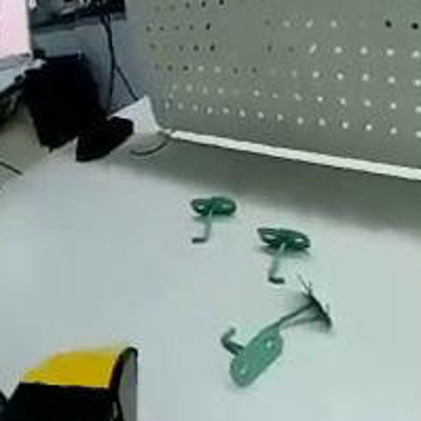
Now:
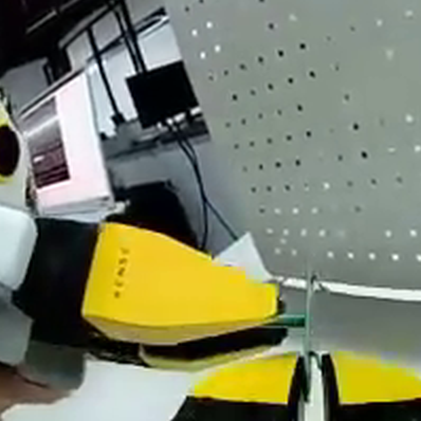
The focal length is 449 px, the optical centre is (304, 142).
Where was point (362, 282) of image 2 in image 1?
[246, 138]
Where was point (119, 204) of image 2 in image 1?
[37, 60]
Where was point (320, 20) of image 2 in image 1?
out of view
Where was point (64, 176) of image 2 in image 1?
out of view
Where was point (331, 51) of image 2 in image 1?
out of view
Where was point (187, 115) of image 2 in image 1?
out of view
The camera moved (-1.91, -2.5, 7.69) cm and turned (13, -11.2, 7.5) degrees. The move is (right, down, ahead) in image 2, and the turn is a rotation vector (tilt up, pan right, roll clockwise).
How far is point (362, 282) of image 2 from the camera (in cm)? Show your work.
Same point in image 1: (246, 138)
Lens distortion: too large to triangulate
Depth by eye ~ 44.2 cm
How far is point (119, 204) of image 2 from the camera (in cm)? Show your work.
Same point in image 1: (37, 60)
Lens distortion: too large to triangulate
Depth by eye ~ 69.7 cm
